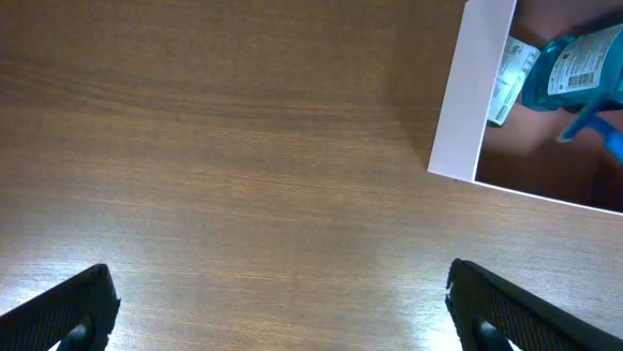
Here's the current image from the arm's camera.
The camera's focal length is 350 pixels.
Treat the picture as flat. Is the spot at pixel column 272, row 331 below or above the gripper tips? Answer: Below
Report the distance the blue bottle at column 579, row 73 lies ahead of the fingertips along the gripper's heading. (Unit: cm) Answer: 24.1cm
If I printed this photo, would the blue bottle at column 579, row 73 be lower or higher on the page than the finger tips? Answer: Higher
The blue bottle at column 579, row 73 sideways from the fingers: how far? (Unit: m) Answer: Right 0.263m
